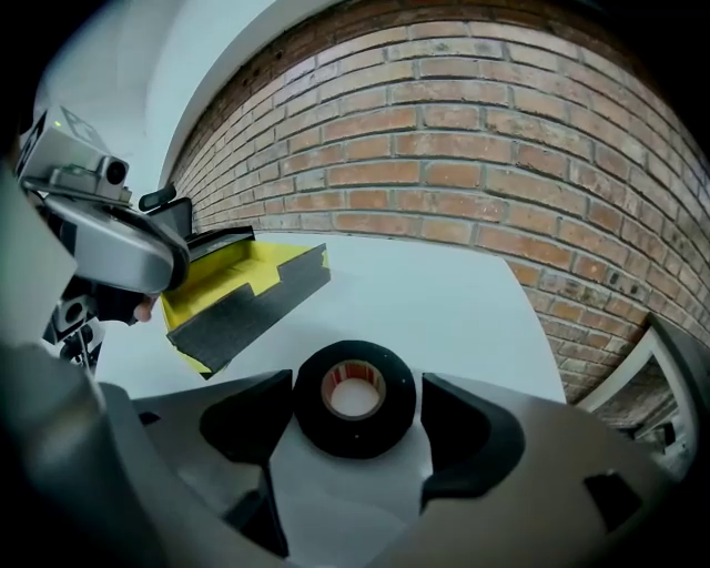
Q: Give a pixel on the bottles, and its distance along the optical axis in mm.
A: not found
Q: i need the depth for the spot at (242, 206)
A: approx. 606 mm
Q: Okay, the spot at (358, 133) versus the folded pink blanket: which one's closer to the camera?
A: not in this picture
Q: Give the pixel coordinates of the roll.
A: (356, 398)
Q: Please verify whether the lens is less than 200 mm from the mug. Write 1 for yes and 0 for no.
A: not in view
